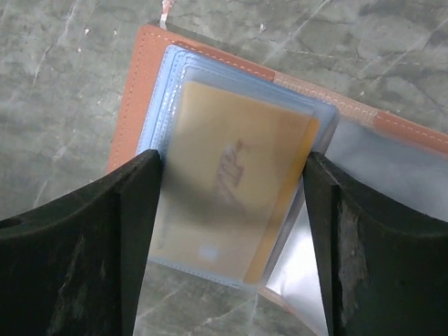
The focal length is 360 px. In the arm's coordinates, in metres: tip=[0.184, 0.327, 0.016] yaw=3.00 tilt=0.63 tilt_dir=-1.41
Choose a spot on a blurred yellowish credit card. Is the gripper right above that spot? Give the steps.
Blurred yellowish credit card: pixel (241, 127)
Spot straight below the gripper: (239, 156)
Error right in the picture ≈ 0.002 m
Error up in the picture ≈ 0.013 m
Picture right, in the arm's axes = (cos(yaw), sin(yaw)) = (cos(3.00), sin(3.00)) = (-0.990, 0.141)
Picture up, in the arm's axes = (-sin(yaw), cos(yaw)) = (-0.141, -0.990)
Move = error right * picture right + error up * picture up = 0.002 * (-0.990, 0.141) + 0.013 * (-0.141, -0.990) = (-0.004, -0.013) m
Goal = tip + move = (0.184, 0.327) + (-0.004, -0.013) = (0.180, 0.314) m
Length of the move = sqrt((-0.004)^2 + (-0.013)^2) = 0.014 m
Lined up (within 0.02 m)? 0.014 < 0.02, so yes
